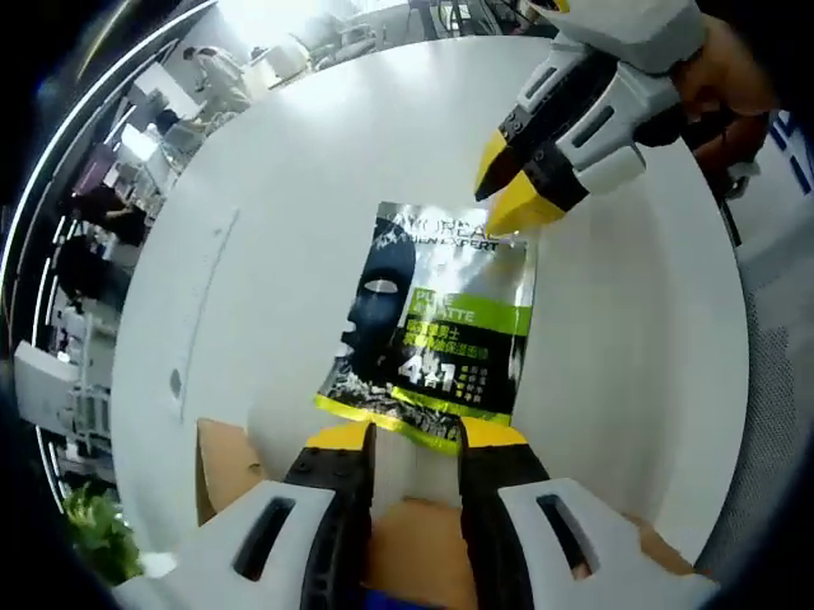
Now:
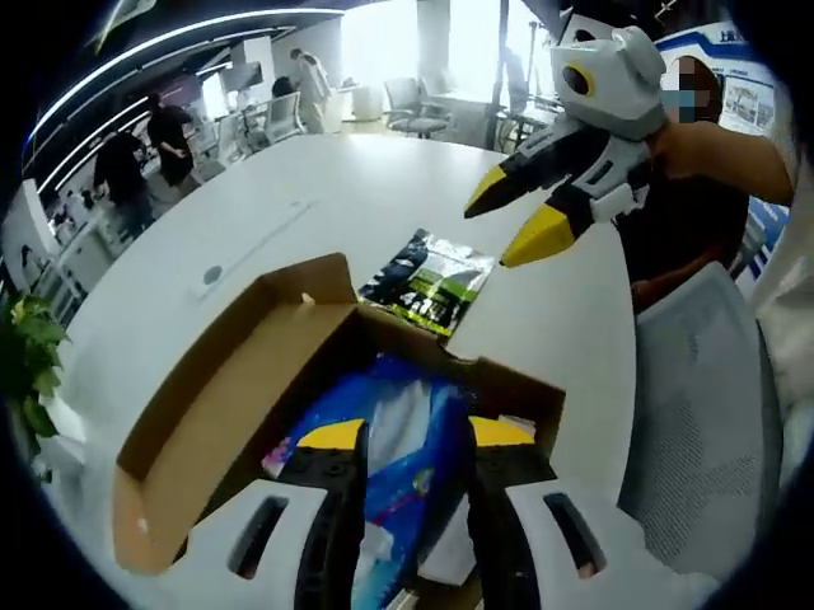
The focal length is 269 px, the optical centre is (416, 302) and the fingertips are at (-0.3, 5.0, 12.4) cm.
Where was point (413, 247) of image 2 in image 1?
[385, 243]
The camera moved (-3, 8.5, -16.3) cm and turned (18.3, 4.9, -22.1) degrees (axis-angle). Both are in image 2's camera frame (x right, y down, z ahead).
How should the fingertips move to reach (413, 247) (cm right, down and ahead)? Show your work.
Match in image 1: (385, 243)
Lens distortion: small
Corrected for the turn = (385, 243) rotated by (-18.3, -4.9, 22.1) degrees = (371, 316)
Parallax in y = 316 - 247 = 69 px
Pixels from centre = 316 - 302 = 14 px
Depth = (focal length · move down - pixels from centre · move ahead) / parallax = (269 · 8.5 - 14 · (-16.3)) / 69 = (2286.5 - (-228.2)) / 69 = 2514.7 / 69 = 36.4 cm
Right of the camera ≈ -0.4 cm
Down from the camera ≈ -7.7 cm
From the fingertips = (right, down, depth) - fingertips = (-0.4, -7.7, 36.4) - (-0.3, 5.0, 12.4) = (-0.1, -12.7, 24.0) cm
Between the fingers? no
